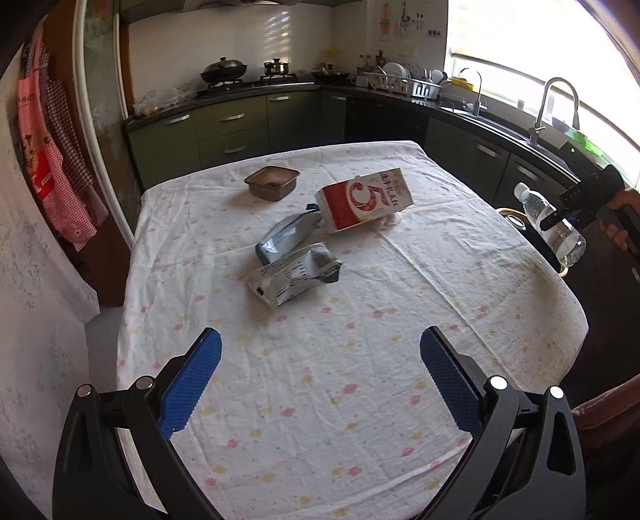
### Seen from the camera, does the brown tray located at column 271, row 183 have to move closer or farther to get over to the crumpled silver wrapper?
Closer

### Given a 7.3cm finger opening, is the red-and-white milk carton located at column 364, row 204 too wide? Yes or no?
No

### How far should the red-and-white milk carton located at column 364, row 204 move left/right, up/down and forward/back, in the camera's frame, to reach where the brown tray located at column 271, row 183 is? Round it.
Left: 13cm, up: 6cm and forward: 9cm

